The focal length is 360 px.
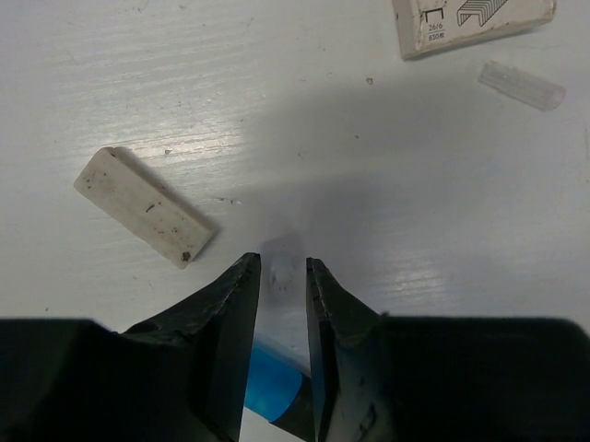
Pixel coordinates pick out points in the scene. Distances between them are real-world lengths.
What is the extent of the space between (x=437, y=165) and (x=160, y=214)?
0.117 meters

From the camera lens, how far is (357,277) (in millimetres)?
164

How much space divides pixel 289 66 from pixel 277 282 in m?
0.091

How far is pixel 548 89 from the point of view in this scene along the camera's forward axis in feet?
0.495

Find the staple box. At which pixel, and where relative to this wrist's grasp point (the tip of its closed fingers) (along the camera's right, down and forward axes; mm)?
[475, 23], offset (72, -90, -19)

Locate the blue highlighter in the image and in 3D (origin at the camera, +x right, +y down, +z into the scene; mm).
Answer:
(270, 398), at (-11, 76, 158)

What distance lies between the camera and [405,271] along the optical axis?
0.540ft

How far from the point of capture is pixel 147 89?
0.466 ft

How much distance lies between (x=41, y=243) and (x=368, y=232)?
0.141 m

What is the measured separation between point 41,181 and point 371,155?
0.137 metres

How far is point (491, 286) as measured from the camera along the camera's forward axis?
0.169 meters

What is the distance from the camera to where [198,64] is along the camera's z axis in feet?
0.463

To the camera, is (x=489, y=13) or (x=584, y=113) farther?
(x=584, y=113)

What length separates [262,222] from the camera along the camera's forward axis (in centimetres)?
15.6

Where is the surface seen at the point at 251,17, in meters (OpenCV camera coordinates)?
(-0.017, -0.080, 0.139)

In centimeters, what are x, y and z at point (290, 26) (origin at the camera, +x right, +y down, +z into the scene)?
(-0.2, -7.7, 14.0)

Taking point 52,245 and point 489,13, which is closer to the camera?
point 489,13

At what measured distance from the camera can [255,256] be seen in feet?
0.494
